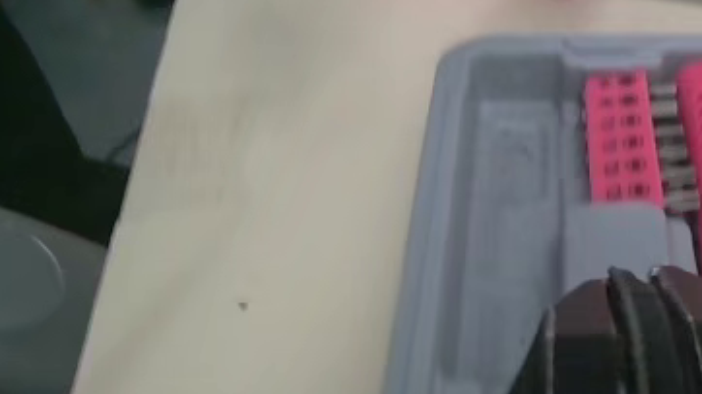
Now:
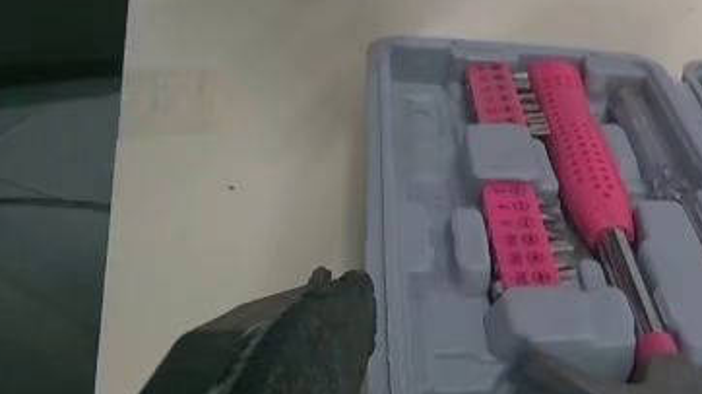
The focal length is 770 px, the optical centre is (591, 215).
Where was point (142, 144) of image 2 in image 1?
[140, 233]
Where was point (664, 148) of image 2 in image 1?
out of view
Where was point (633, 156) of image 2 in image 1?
out of view
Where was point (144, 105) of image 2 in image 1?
[157, 163]
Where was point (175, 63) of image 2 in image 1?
[210, 86]
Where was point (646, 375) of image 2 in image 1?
out of view
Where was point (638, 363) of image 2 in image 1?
out of view
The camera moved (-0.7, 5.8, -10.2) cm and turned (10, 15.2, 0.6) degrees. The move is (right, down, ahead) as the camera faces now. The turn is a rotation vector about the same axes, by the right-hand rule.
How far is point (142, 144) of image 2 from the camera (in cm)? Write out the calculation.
In image 1: (140, 233)
Lens distortion: small
Without the rotation = (140, 233) rotated by (-10, -15.2, -0.6) degrees = (-210, 398)
Parallax in x = -210 - 142 = -352 px
Pixels from centre = -210 - 591 = -801 px
Depth = (focal length * move right - pixels from centre * move ahead) / parallax = (770 * (-0.7) - (-801) * (-10.2)) / (-352) = (-539 - 8170.2) / (-352) = -8709.2 / (-352) = 24.7 cm
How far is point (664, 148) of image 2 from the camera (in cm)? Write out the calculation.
In image 1: out of view, so can't triangulate
Estimated depth: about 28.4 cm
